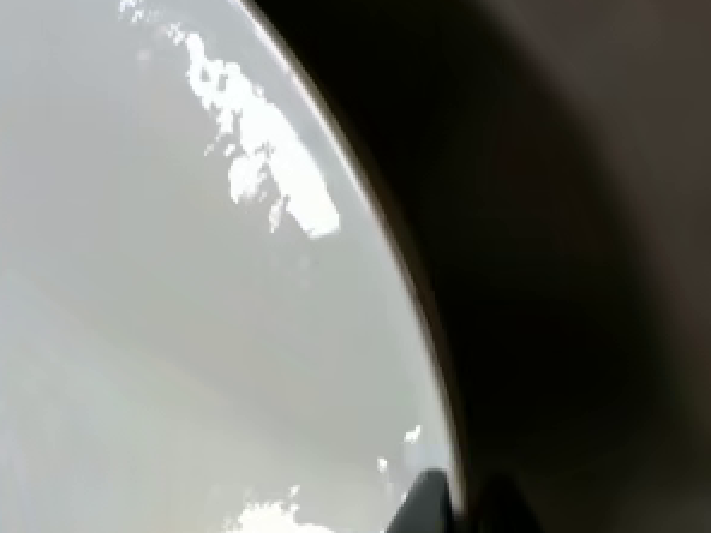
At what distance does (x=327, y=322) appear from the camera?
0.11m

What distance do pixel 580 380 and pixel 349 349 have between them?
3.1 cm

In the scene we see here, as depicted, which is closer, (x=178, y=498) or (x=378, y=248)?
(x=378, y=248)

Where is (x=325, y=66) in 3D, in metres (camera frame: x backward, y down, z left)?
(-0.107, -0.027, 0.004)

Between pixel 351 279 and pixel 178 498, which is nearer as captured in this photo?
pixel 351 279

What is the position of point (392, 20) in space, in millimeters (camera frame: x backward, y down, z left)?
(-104, -33, -5)

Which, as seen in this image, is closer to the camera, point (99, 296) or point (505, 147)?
point (505, 147)

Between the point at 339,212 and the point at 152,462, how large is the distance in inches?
2.09

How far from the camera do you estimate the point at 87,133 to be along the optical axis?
4.74 inches

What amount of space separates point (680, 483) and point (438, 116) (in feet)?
0.19

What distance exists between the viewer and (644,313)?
9.6cm

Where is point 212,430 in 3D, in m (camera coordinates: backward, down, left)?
(-0.121, 0.024, 0.020)

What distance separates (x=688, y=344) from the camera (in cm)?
9.4

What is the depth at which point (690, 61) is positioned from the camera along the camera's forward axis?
87 millimetres

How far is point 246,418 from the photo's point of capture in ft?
0.38

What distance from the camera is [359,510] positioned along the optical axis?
0.363ft

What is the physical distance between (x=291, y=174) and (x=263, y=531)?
5.3 centimetres

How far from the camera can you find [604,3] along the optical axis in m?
0.09

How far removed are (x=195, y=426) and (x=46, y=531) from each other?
0.04m

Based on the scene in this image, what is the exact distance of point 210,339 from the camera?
0.12 metres

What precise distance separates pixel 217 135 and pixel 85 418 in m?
0.05
